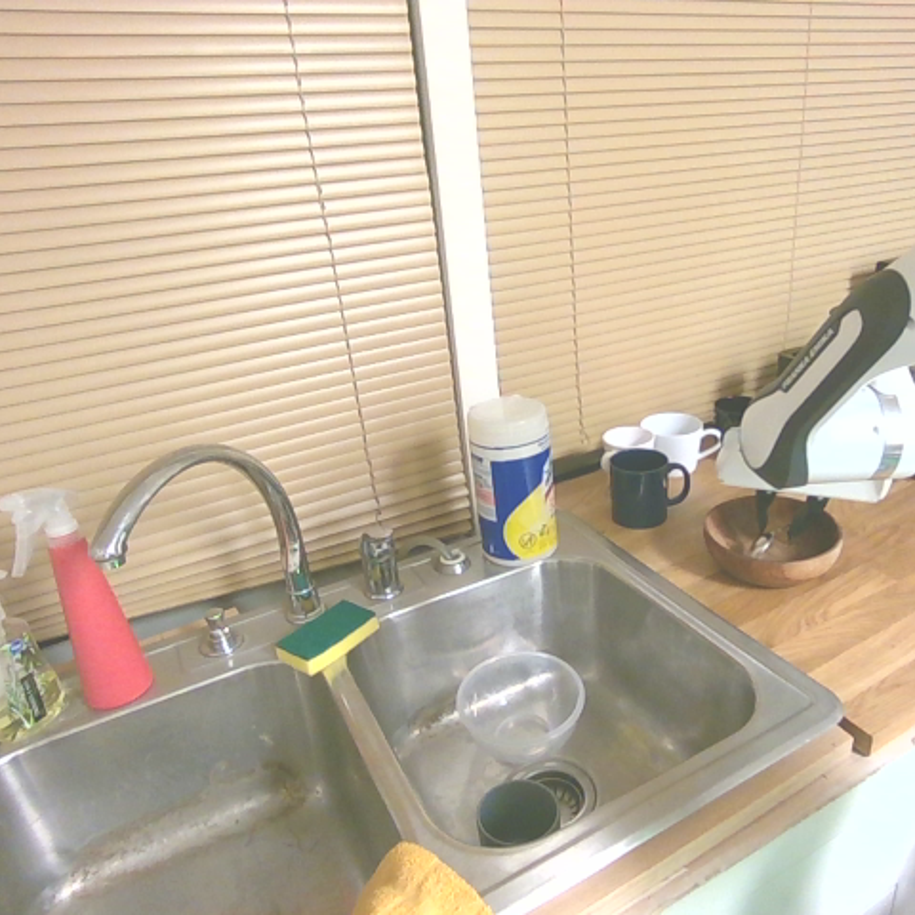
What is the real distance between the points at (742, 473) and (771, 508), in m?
0.079
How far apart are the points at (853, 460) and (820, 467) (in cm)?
3.0
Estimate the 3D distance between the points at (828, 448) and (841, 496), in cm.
24.2
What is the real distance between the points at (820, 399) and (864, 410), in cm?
9.5
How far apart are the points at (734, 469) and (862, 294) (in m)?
0.350
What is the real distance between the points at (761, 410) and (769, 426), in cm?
2.0
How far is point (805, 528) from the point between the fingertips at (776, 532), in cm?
4.1
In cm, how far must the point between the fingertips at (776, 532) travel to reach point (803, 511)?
5.6
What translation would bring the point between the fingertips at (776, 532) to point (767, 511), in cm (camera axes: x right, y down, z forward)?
-2.6, -3.1, -4.2
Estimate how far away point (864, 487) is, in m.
0.883
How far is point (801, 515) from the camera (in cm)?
95.6
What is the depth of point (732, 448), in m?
0.874
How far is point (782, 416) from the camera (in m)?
0.676
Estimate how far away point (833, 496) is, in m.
0.902
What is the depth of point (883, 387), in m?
0.705
